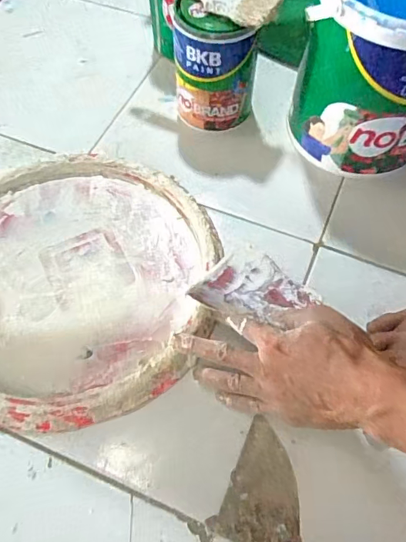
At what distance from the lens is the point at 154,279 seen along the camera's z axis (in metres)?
0.467

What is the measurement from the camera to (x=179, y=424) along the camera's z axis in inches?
17.96

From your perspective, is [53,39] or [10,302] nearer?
[10,302]

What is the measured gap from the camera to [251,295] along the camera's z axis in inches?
16.72

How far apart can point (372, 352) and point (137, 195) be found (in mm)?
317

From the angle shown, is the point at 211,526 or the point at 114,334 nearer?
the point at 211,526

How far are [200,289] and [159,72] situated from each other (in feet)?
1.227

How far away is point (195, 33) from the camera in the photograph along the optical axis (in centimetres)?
47.1

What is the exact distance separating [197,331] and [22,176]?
0.277 metres

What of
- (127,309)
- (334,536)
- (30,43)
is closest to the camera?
(334,536)

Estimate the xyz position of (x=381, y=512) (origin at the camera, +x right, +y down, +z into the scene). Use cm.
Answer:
(14.7, 19.9, 36.0)

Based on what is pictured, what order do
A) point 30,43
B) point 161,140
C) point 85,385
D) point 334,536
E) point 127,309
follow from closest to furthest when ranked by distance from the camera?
1. point 334,536
2. point 85,385
3. point 127,309
4. point 161,140
5. point 30,43

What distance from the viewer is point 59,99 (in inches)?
23.84

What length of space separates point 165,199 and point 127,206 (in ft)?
0.147

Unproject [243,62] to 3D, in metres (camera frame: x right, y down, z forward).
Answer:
(0.045, -0.231, 0.501)

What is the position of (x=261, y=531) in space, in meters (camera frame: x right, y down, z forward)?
(0.048, 0.212, 0.356)

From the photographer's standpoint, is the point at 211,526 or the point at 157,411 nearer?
the point at 211,526

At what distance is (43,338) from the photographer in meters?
0.436

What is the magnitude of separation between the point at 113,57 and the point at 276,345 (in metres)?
0.501

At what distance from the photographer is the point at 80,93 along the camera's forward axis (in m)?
0.616

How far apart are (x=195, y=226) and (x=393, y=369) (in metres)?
0.260

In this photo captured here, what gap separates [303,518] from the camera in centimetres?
36.2

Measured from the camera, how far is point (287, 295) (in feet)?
1.456
